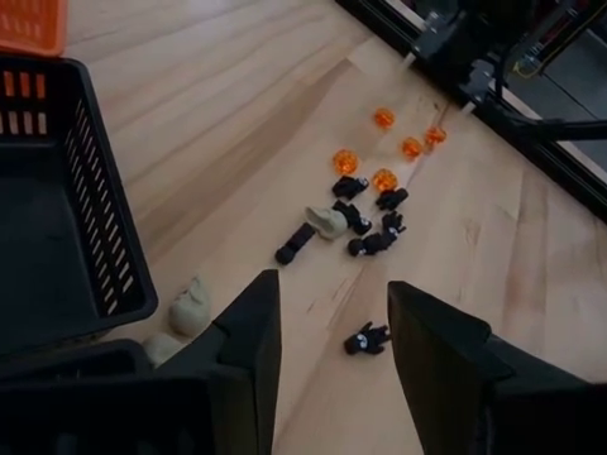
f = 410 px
Report the depth value at the black tray at (10, 216). (in mm) Just the number.

220

Which is the closer of the two, the point at (431, 187) or the black trinket at (366, 338)?

black trinket at (366, 338)

Estimate the extra distance from the camera to the point at (348, 95) compared with the point at (417, 219). (in mm) Just the number.

65

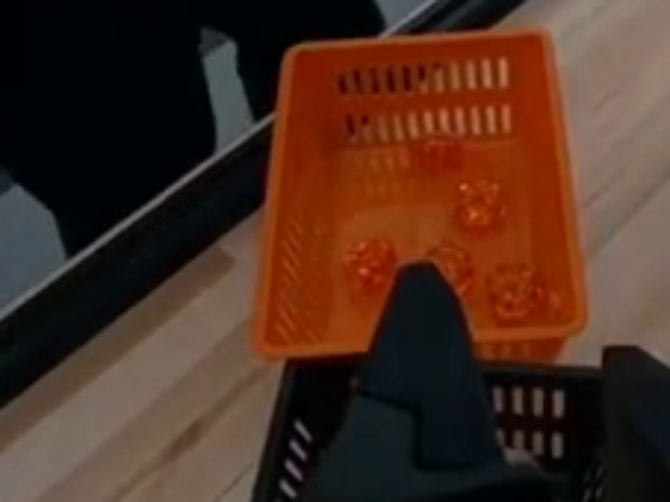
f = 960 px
Report the depth value at the point at (550, 7). (in mm) Just the number.

496

Estimate the extra distance from the camera to the point at (181, 225) compared with the point at (553, 178). (in mm) Just the number.

71

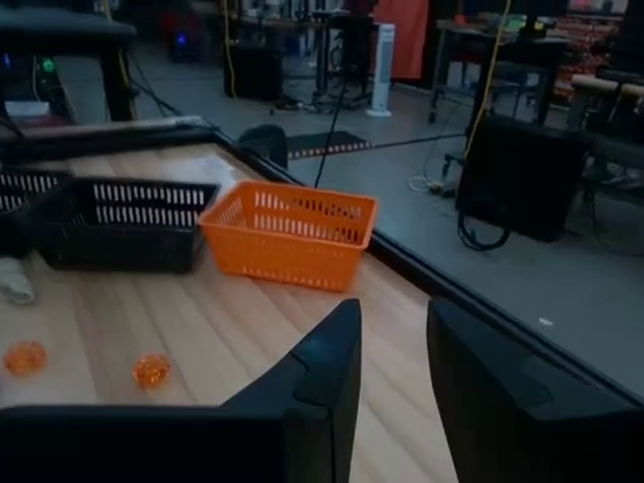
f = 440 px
Report the depth value at the point at (393, 184). (in mm) Just the number.

3065

Estimate the extra distance from the camera to the point at (231, 78) compared with the point at (515, 61). (in mm) Just the number.

1959

